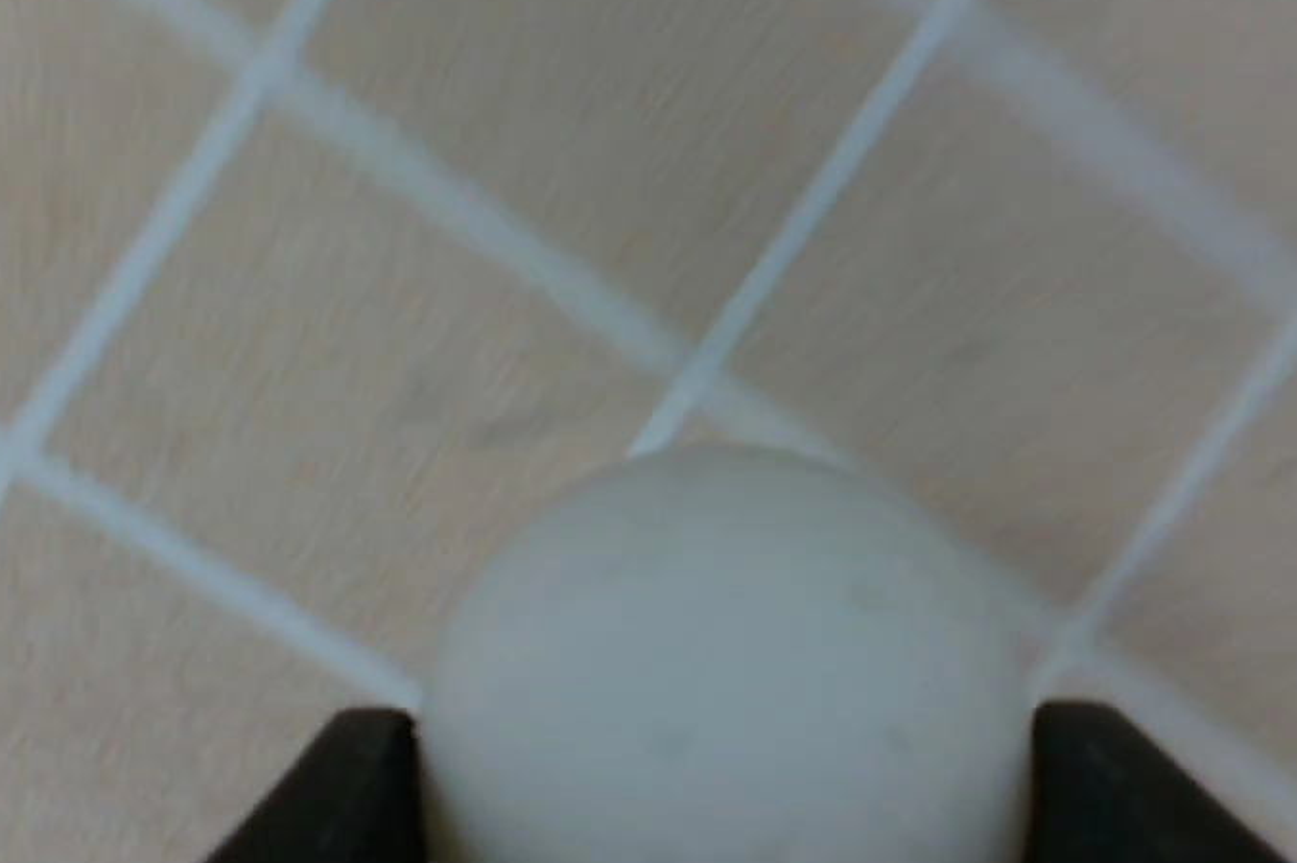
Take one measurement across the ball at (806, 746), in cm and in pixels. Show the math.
True span ~ 3.9 cm
Endpoints: (423, 746), (1027, 746)
Apparent span = 1027 - 423 = 604 px
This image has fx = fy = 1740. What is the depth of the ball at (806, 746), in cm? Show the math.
Distance = focal length * true span / apparent span = 1740 * 3.9 / 604 = 11.2 cm
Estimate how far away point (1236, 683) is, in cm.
17.1
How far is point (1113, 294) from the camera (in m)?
0.161
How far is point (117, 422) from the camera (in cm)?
14.9
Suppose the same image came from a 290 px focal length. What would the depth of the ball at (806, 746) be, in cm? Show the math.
Distance = focal length * true span / apparent span = 290 * 3.9 / 604 = 1.9 cm
